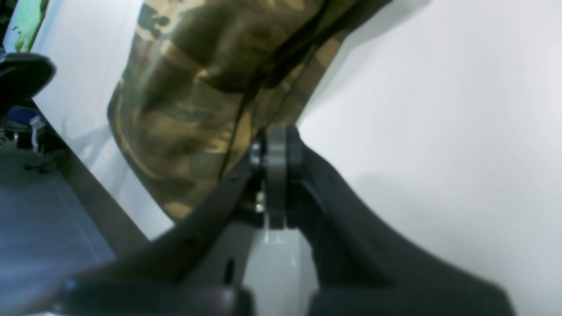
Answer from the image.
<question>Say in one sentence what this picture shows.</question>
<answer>A dark gripper is over a pale surface, next to a crumpled piece of camouflage-patterned fabric.</answer>
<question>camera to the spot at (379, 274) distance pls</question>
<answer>About 5.0 centimeters.</answer>
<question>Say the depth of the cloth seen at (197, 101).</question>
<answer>About 17.7 centimeters.</answer>
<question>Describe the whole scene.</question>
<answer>A piece of green and brown camouflage fabric lies crumpled on a smooth, pale surface. Dark, blurry gripper parts reach in from the bottom of the view, close to the fabric. Past the edge of the surface on the left, there are some dark, out-of-focus things in the background.</answer>
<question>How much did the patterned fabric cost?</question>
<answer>I can't tell its price from the photo.</answer>
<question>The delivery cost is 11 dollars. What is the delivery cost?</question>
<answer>11 dollars</answer>
